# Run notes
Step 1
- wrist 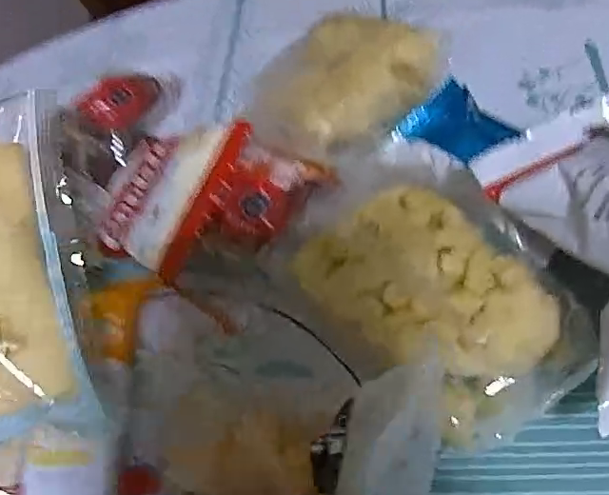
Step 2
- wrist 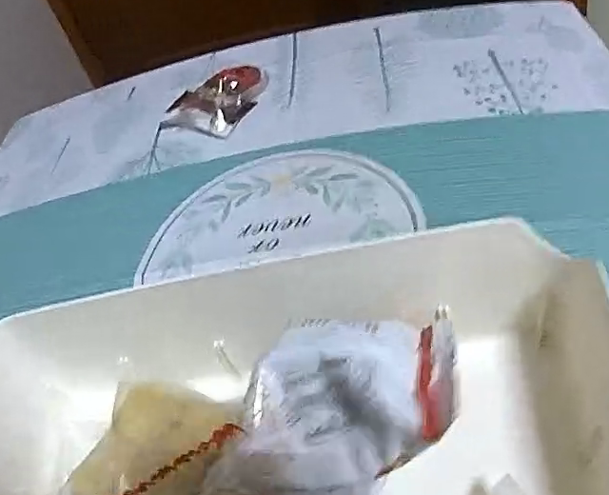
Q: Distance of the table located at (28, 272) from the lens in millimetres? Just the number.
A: 458
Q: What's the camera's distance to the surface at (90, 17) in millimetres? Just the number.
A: 1600
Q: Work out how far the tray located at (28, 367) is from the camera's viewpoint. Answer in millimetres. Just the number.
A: 310
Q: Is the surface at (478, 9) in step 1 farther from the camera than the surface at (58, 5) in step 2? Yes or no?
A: No.
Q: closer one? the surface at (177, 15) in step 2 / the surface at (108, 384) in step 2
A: surface at (108, 384) in step 2
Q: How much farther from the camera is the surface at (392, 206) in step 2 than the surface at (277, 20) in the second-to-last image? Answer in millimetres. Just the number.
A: 79
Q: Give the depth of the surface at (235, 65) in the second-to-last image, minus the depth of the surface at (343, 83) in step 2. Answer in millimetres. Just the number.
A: -207
